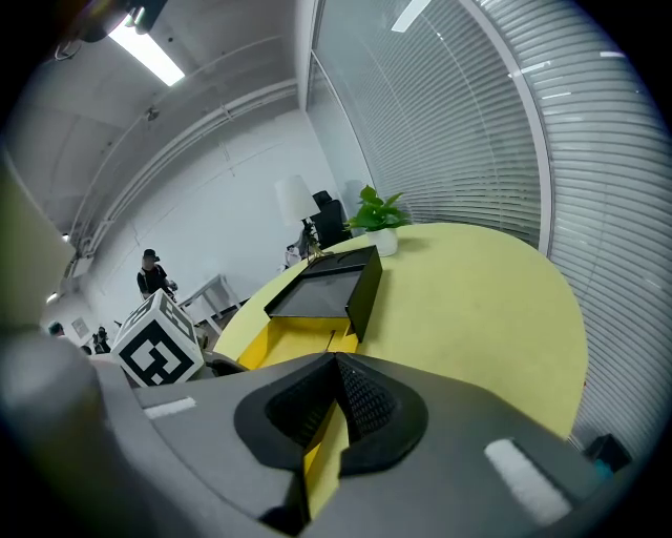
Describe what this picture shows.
A fisheye view from a gripper shows a black and yellow box on a rounded table with a potted plant and a white-shaded lamp, in a white room with blinds along one side and people in the background.

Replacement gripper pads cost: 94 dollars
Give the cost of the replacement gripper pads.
The replacement gripper pads cost 94 dollars.

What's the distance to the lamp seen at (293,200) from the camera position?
55.6 cm

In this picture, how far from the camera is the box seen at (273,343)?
31.3 cm

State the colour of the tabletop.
The tabletop is yellow.

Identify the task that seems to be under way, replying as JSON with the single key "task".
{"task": "using a gripper to handle a black and yellow box on a table"}

